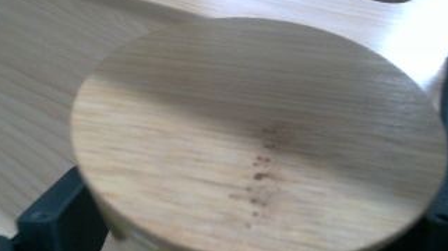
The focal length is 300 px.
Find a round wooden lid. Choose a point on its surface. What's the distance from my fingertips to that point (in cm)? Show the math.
Where the fingertips would meet: at (221, 176), depth ≈ 11.2 cm
Round wooden lid: at (258, 135), depth ≈ 4.6 cm
Forward = object depth − fingertip depth = 4.6 − 11.2 = -6.6 cm
Right of the fingertips ≈ 0.1 cm
Down from the fingertips ≈ -1.0 cm
Distance = √(forward² + right² + down²) = √((-6.6)² + 0.1² + (-1.0)²) = 6.7 cm
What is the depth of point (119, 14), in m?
0.27
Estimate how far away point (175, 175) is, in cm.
4.2
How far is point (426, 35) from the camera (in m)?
0.24
